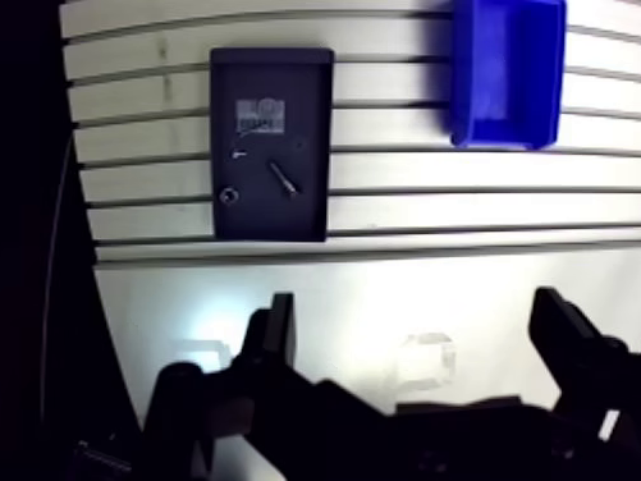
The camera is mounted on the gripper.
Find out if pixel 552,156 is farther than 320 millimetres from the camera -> Yes.
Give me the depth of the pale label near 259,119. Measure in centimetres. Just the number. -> 51.4
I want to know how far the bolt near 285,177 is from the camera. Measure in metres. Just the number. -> 0.532
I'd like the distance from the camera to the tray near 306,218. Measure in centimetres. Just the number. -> 55.7
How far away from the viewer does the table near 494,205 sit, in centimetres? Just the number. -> 56.3
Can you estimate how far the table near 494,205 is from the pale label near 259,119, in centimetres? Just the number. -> 29.2
